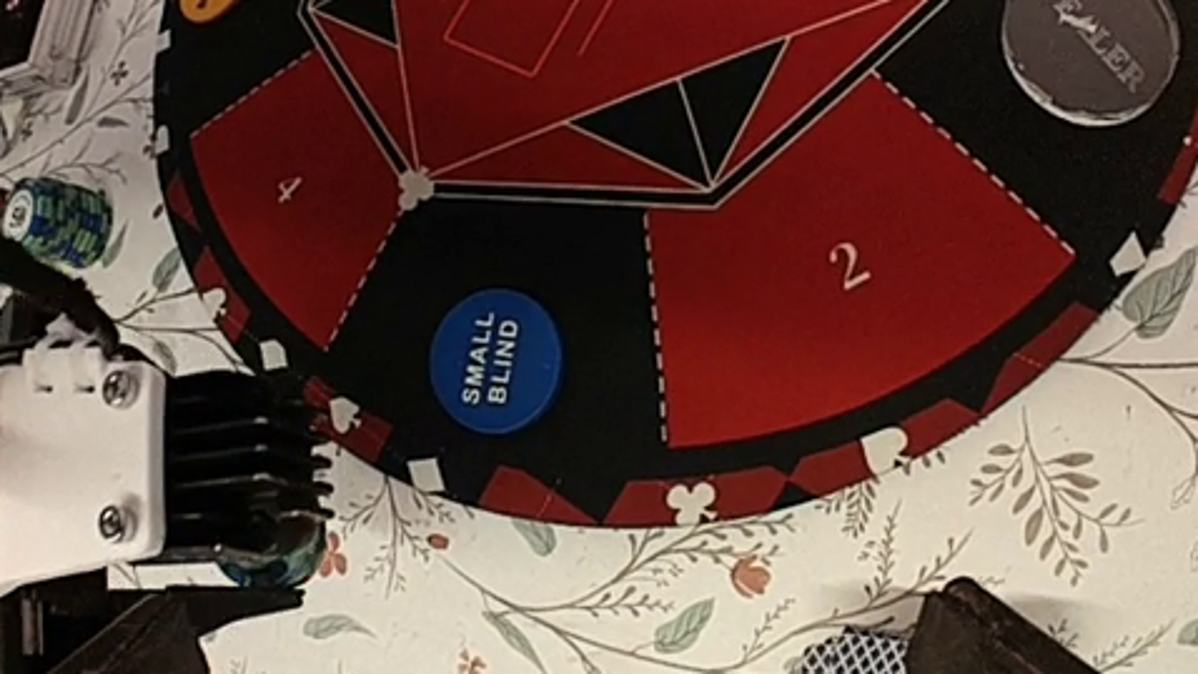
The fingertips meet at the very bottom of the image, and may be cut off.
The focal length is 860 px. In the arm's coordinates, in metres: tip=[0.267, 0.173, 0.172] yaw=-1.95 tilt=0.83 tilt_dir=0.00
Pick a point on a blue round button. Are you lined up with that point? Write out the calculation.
Blue round button: at (497, 347)
Where the gripper would land if it went straight down: (767, 540)
Offset right in the image ≈ -0.085 m
Offset up in the image ≈ 0.066 m
Image right, in the arm's axes = (cos(yaw), sin(yaw)) = (cos(-1.95), sin(-1.95)) = (-0.370, -0.929)
Image up, in the arm's axes = (-sin(yaw), cos(yaw)) = (0.929, -0.370)
Move = offset right × image right + offset up × image up = -0.085 × (-0.370, -0.929) + 0.066 × (0.929, -0.370) = (0.093, 0.055) m
Target = tip + move = (0.267, 0.173) + (0.093, 0.055) = (0.360, 0.228) m
Distance to move = √(0.093² + 0.055²) = 0.108 m
Lined up (within 0.02 m)? 0.108 ≥ 0.02, so no
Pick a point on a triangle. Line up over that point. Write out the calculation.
Triangle: at (725, 91)
Where the gripper would land if it went straight down: (767, 540)
Offset right in the image ≈ -0.003 m
Offset up in the image ≈ 0.144 m
Image right, in the arm's axes = (cos(yaw), sin(yaw)) = (cos(-1.95), sin(-1.95)) = (-0.370, -0.929)
Image up, in the arm's axes = (-sin(yaw), cos(yaw)) = (0.929, -0.370)
Move = offset right × image right + offset up × image up = -0.003 × (-0.370, -0.929) + 0.144 × (0.929, -0.370) = (0.135, -0.050) m
Target = tip + move = (0.267, 0.173) + (0.135, -0.050) = (0.402, 0.123) m
Distance to move = √(0.135² + (-0.050)²) = 0.144 m
Already lined up (within 0.02 m)? 0.144 ≥ 0.02, so no
